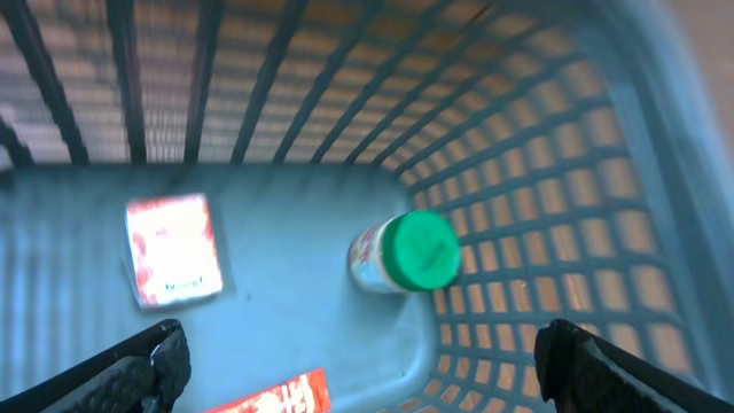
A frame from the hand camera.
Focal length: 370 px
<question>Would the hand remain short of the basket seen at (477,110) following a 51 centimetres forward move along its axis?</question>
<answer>No.</answer>
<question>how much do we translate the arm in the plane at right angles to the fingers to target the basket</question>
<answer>Right by 8.7 centimetres and up by 1.1 centimetres.</answer>
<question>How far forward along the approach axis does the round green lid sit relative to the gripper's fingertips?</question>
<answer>18.3 centimetres.</answer>
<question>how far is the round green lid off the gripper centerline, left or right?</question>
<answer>Right by 4.3 centimetres.</answer>
